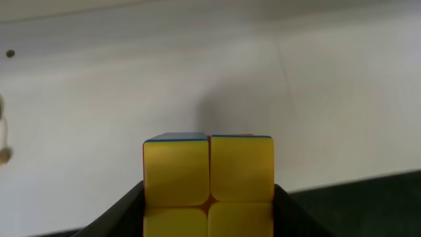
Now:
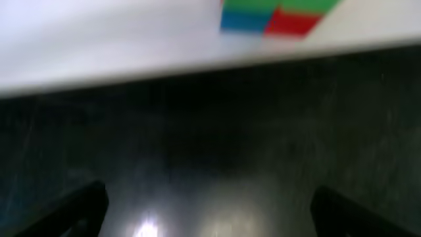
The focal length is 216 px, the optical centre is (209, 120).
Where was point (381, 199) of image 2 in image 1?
out of view
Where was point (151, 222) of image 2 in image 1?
out of view
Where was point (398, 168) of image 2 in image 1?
out of view
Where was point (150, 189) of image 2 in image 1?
out of view
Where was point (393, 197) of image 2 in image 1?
out of view
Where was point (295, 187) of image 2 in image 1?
out of view
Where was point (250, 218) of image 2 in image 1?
out of view
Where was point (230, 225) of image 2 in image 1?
out of view
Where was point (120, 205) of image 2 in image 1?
out of view
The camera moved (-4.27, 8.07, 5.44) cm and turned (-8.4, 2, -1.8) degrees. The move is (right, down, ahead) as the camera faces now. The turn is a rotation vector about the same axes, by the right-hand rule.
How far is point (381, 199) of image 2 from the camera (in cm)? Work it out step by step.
Match in image 1: out of view, so can't triangulate
Depth by eye ≈ 20.3 cm
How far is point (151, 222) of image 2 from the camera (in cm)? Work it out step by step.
Match in image 1: out of view, so can't triangulate
Depth by eye ≈ 19.7 cm
